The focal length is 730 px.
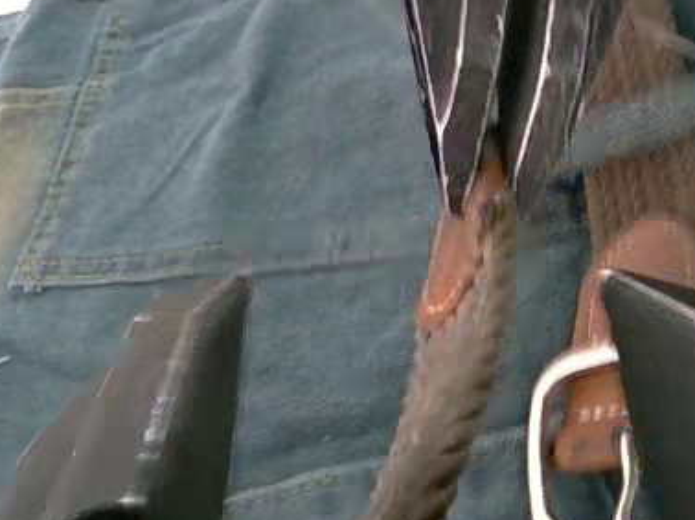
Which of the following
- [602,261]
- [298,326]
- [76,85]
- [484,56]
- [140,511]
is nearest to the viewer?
[140,511]

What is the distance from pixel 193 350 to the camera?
73 millimetres

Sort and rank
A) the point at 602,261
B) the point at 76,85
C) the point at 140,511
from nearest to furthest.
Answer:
the point at 140,511, the point at 602,261, the point at 76,85

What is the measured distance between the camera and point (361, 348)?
0.662 feet

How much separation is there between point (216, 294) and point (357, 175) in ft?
0.517

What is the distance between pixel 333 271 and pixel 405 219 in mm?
27

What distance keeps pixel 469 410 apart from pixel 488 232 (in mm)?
30

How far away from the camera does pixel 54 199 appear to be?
283 mm

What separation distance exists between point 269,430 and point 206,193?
9.4cm

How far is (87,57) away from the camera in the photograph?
1.041ft

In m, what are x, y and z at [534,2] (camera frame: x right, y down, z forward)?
(0.030, -0.042, 0.115)

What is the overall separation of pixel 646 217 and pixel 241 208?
13.1cm

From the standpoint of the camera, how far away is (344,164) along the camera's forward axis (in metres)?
0.240

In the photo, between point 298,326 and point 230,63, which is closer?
point 298,326

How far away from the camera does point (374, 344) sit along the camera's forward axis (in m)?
0.201

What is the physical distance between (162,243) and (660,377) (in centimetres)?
19.7

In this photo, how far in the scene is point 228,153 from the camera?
0.261m

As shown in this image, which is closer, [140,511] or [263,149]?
[140,511]

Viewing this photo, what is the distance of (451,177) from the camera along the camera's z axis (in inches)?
4.72

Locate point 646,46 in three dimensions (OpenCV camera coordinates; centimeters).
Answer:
(8.0, -5.7, 19.0)

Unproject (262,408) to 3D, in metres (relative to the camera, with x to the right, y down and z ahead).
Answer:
(-0.024, 0.041, 0.202)

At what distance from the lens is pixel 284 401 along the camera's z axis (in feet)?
0.660
